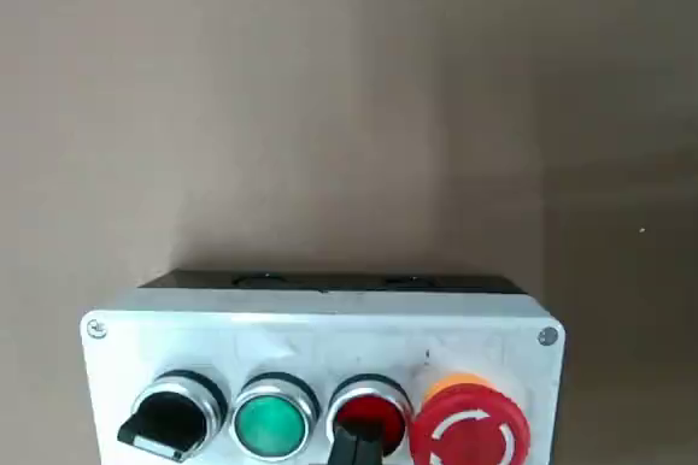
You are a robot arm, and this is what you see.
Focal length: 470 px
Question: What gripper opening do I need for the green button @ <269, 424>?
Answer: 2.3 cm

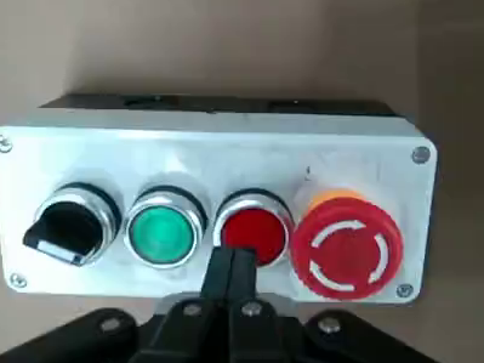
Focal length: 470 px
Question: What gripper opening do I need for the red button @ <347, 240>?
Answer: 3.8 cm

